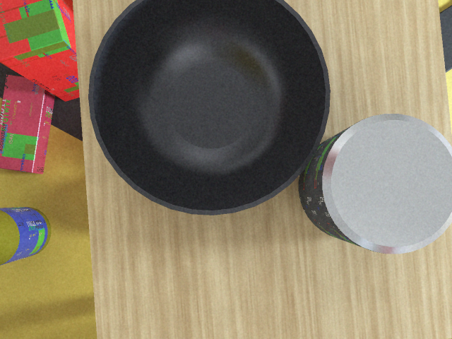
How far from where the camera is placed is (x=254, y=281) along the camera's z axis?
0.415m

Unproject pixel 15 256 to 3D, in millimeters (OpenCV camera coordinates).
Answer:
(-229, 95, 647)

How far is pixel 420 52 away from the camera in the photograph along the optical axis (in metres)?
0.423

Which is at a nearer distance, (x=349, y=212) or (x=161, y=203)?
(x=349, y=212)

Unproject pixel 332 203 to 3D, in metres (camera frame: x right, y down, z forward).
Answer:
(0.055, 0.017, 0.309)

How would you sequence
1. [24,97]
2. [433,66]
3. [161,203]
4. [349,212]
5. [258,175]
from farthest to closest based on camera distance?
1. [24,97]
2. [433,66]
3. [258,175]
4. [161,203]
5. [349,212]

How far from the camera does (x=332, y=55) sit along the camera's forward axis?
0.423 meters

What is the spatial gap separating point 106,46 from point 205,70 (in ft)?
0.246

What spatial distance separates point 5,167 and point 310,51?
464 mm

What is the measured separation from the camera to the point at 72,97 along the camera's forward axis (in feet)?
2.439

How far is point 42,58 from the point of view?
56.1 centimetres

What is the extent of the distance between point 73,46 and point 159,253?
0.257m

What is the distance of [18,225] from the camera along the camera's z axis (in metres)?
0.638

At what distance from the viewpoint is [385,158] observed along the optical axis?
1.013 feet

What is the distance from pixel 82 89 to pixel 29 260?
0.396 m

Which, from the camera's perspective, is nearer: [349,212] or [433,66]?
[349,212]

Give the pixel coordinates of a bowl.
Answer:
[209, 101]

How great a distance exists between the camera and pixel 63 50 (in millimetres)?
558
